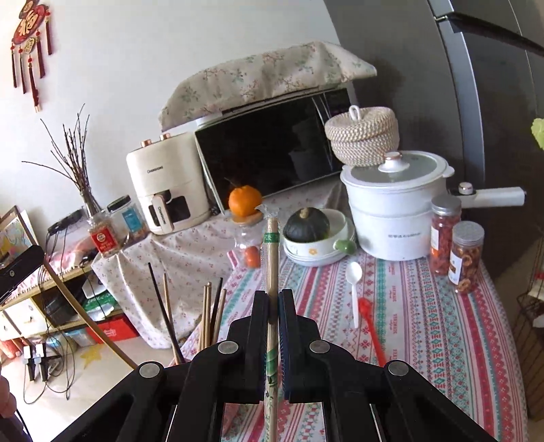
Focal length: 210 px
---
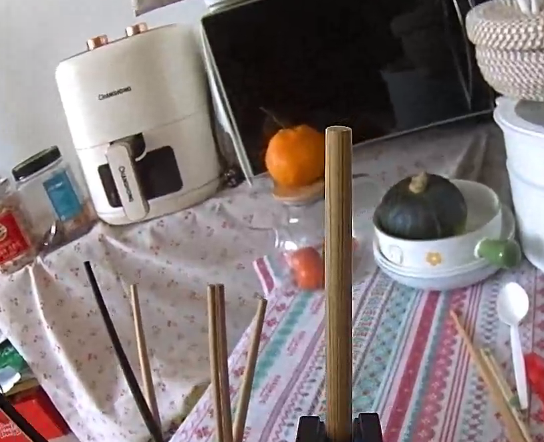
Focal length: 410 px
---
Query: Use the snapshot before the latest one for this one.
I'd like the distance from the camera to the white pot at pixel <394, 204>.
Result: 16.3 inches
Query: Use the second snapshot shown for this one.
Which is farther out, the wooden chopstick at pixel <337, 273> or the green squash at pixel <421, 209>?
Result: the green squash
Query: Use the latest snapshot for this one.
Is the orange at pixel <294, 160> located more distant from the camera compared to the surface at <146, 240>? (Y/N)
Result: N
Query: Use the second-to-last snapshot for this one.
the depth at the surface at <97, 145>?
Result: 32.5 inches
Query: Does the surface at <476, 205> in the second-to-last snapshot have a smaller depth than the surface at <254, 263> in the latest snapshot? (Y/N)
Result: Y
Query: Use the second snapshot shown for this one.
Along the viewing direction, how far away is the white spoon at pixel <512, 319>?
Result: 17.6 inches
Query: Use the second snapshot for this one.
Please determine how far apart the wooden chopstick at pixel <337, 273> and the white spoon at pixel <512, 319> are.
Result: 15.9 inches
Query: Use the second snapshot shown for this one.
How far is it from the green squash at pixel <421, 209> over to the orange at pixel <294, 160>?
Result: 6.3 inches
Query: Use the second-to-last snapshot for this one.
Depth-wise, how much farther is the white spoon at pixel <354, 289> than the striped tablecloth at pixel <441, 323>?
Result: 5.2 inches
